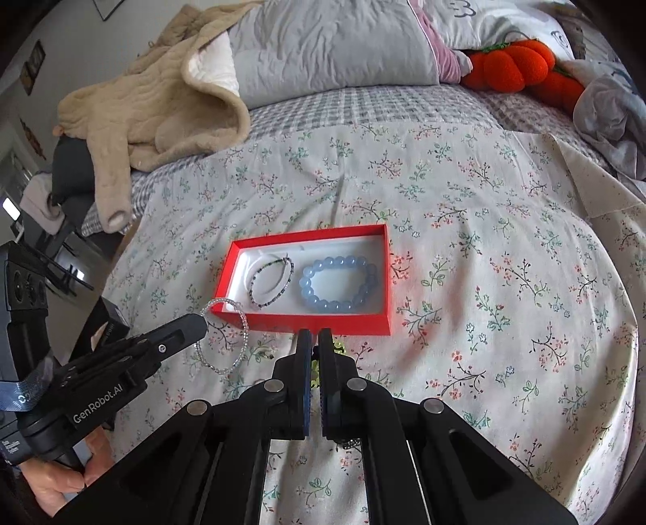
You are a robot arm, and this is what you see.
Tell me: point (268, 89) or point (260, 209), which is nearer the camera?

point (260, 209)

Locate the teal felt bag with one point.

Not in frame.

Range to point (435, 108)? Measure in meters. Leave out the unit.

0.386

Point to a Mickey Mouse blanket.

Mickey Mouse blanket not visible.

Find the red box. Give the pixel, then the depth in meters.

(355, 325), 0.213 m

